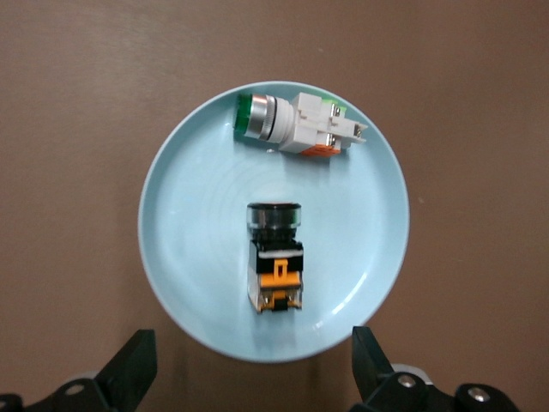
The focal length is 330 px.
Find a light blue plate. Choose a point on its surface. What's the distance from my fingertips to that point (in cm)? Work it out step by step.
Where the fingertips would meet: pixel (256, 335), depth ≈ 16.4 cm
Light blue plate: pixel (207, 173), depth ≈ 21.9 cm
Forward = object depth - fingertip depth = 21.9 - 16.4 = 5.5 cm
Right of the fingertips ≈ -3.6 cm
Down from the fingertips ≈ -8.6 cm
Total distance = √(forward² + right² + down²) = √(5.5² + (-3.6)² + (-8.6)²) = 10.8 cm
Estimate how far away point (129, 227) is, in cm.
21.1
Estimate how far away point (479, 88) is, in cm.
27.9
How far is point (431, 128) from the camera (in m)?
0.268
